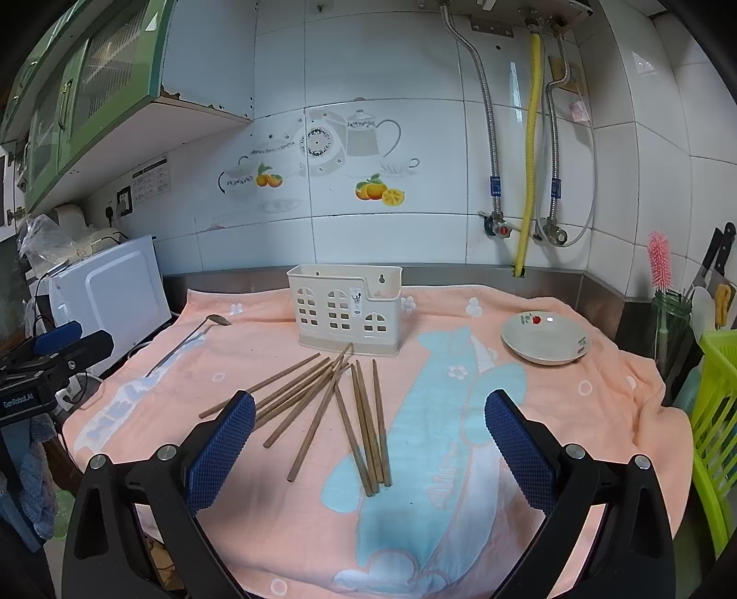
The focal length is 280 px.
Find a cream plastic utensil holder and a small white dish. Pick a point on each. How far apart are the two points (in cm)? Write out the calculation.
Cream plastic utensil holder: at (341, 304), depth ≈ 46.5 cm
Small white dish: at (546, 337), depth ≈ 48.0 cm
Gap in the image plane ≈ 40.1 cm
Depth gap = 48.0 - 46.5 = 1.5 cm
Total distance = √(gap in the image plane² + depth gap²) = √(40.1² + 1.5²) = 40.1 cm
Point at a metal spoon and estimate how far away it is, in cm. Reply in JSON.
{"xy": [216, 319], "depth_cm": 58.5}
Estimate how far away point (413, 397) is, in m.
0.390
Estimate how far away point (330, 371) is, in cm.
45.1
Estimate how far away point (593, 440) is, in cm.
24.8
